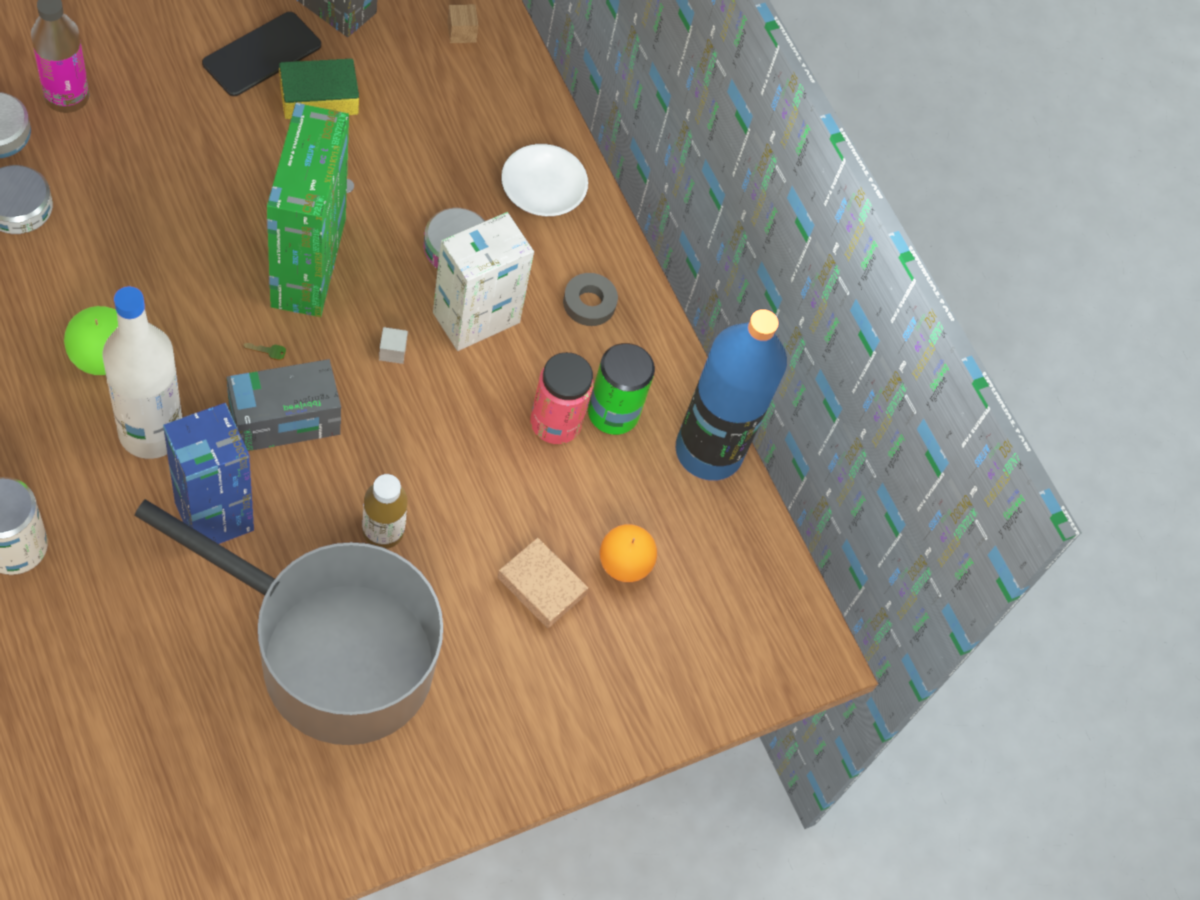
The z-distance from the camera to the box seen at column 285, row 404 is 2.15 m.
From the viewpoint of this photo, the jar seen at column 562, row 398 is 2.15 m away.
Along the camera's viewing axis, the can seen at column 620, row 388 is 2.17 m out.
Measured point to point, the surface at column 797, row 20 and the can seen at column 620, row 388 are 1.69 m apart.
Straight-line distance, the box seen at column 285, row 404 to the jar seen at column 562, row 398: 0.33 m.
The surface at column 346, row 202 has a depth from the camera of 2.37 m.
